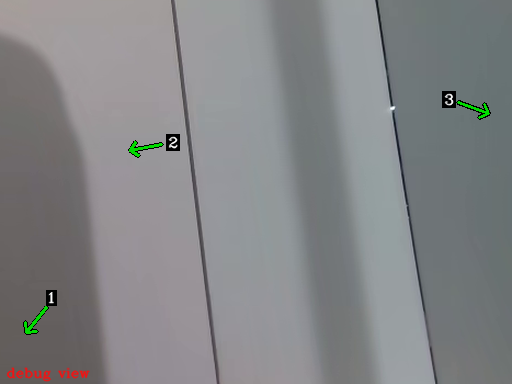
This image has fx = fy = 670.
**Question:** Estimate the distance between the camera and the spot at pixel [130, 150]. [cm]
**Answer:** 50.8 cm

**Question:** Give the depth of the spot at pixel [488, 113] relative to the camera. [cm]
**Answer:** 81.1 cm

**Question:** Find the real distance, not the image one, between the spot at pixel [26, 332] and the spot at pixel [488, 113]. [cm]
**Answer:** 60.3 cm

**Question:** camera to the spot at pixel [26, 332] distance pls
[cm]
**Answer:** 41.7 cm

